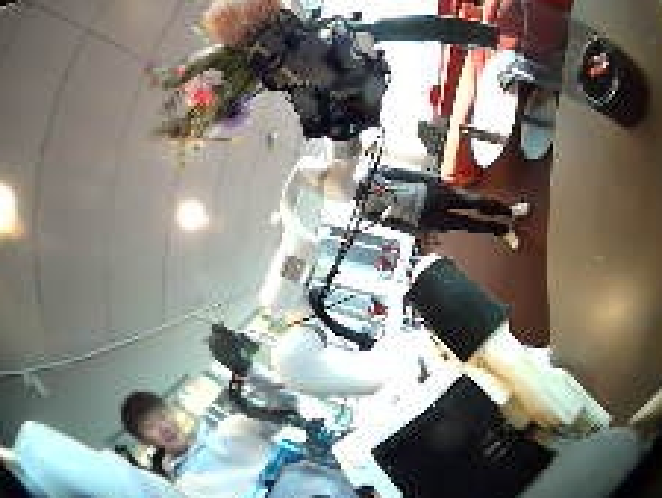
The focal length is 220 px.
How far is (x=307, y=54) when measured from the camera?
0.592ft

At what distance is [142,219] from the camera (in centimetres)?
147.6

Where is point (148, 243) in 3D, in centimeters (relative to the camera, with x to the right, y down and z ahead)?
(-159.6, 1.9, 161.3)

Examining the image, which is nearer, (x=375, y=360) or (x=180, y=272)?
(x=375, y=360)

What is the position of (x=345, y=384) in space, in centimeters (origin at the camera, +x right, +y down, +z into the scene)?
(2.8, 24.7, 38.2)

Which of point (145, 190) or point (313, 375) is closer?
point (313, 375)

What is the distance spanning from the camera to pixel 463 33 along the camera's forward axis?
0.551 feet

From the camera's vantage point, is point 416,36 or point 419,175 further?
point 419,175

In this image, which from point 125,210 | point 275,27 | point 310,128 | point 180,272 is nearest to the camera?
point 275,27

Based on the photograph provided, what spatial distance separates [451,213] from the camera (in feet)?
5.027

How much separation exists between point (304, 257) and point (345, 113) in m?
0.279

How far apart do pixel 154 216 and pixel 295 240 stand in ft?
6.117

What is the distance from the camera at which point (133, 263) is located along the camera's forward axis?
1.520m

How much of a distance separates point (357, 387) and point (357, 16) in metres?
0.574

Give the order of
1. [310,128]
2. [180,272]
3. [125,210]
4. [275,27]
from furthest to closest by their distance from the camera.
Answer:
1. [180,272]
2. [125,210]
3. [310,128]
4. [275,27]

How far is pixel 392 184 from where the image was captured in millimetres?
1610

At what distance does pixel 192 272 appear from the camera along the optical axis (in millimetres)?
2274

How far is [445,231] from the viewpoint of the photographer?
1619 millimetres

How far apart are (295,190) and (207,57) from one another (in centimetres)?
29.8

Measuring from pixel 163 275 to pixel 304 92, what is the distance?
2.340m

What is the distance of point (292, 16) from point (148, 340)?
9.407 ft

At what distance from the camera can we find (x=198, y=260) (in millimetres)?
2299

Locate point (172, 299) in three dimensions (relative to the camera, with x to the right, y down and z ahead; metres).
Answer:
(-1.685, 0.610, 2.087)
